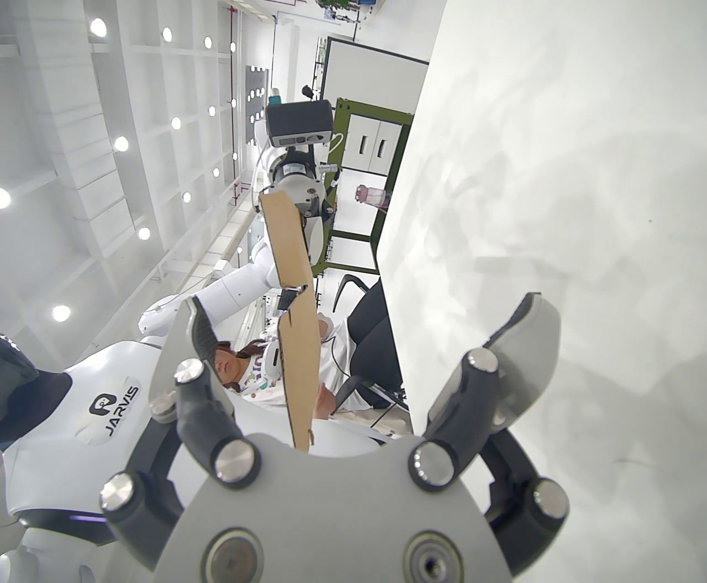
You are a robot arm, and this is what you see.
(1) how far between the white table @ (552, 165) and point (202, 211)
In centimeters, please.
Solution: Approximately 740.4 cm.
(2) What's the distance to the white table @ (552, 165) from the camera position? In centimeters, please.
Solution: It's roughly 20.7 cm from the lens.
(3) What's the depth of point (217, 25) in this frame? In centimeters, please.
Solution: Around 537.9 cm.
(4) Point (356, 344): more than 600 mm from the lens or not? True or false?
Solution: true
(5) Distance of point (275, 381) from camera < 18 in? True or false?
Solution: false
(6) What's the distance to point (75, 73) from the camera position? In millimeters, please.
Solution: Roughly 3195 mm.
